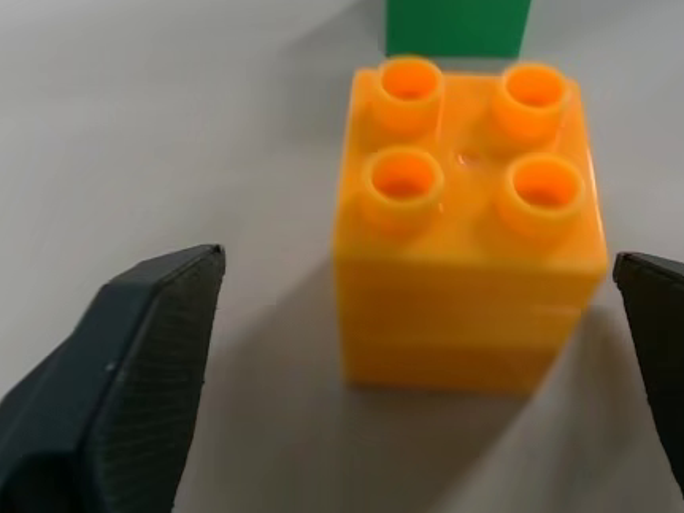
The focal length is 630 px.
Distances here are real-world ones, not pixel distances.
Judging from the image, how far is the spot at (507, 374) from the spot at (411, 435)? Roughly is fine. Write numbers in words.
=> two centimetres
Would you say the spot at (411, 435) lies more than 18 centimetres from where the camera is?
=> no
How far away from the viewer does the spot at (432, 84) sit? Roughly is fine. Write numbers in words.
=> nine centimetres
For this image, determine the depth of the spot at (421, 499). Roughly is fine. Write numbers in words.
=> nine centimetres
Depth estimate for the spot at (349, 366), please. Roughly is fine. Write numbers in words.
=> ten centimetres
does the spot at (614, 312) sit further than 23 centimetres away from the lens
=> no
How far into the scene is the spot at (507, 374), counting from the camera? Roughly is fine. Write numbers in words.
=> nine centimetres
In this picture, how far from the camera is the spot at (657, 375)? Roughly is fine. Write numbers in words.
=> nine centimetres
